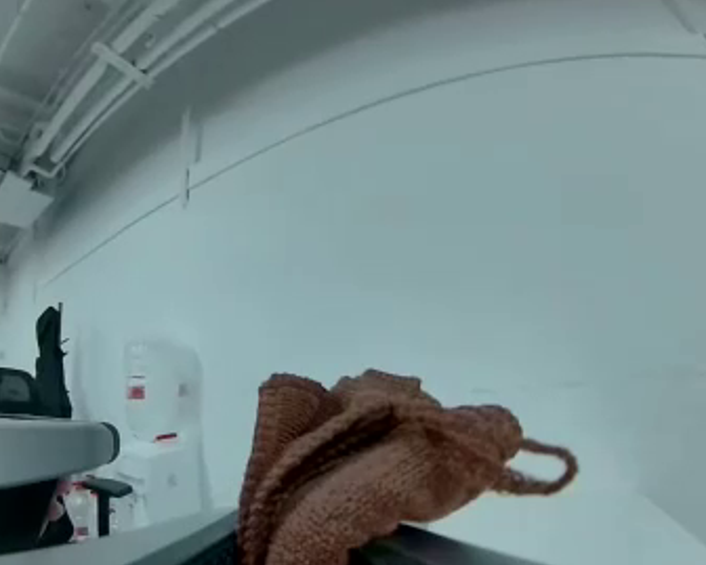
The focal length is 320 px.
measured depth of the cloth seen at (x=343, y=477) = 0.068 m
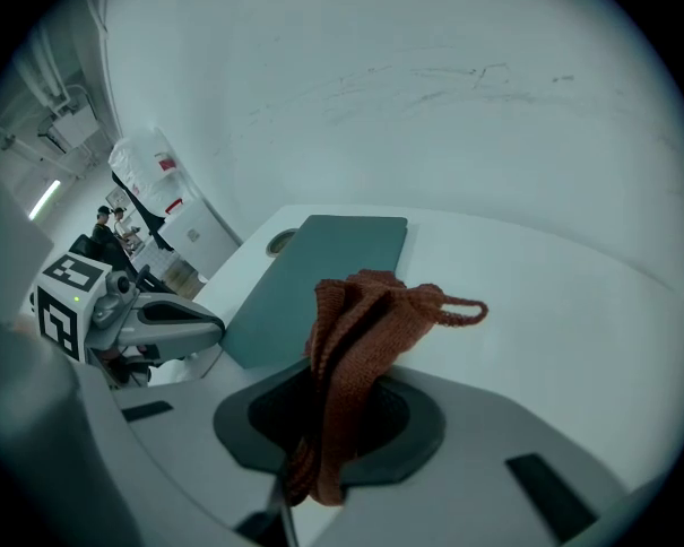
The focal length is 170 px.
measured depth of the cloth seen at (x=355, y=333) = 0.083 m
